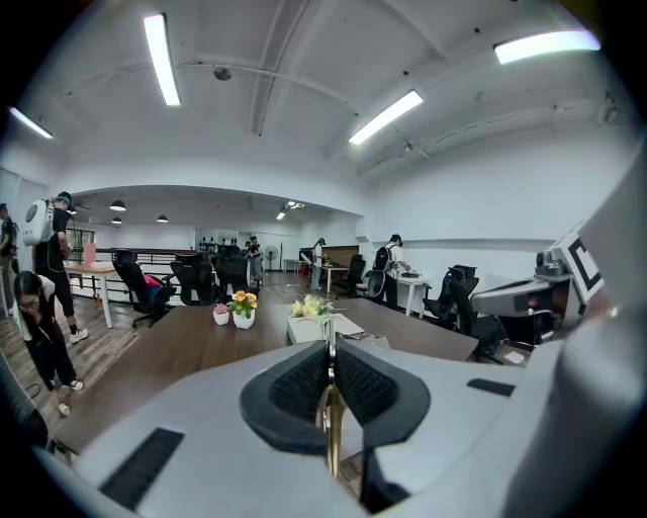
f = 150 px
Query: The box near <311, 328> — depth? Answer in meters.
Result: The depth is 0.503 meters.
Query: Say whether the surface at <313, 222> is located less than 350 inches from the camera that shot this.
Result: yes
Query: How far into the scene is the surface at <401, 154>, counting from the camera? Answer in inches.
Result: Approximately 89.8 inches.
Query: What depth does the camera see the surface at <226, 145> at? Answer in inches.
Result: Roughly 83.1 inches.
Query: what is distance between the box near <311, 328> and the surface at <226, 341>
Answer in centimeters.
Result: approx 29.9 centimeters
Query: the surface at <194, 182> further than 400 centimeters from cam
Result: no
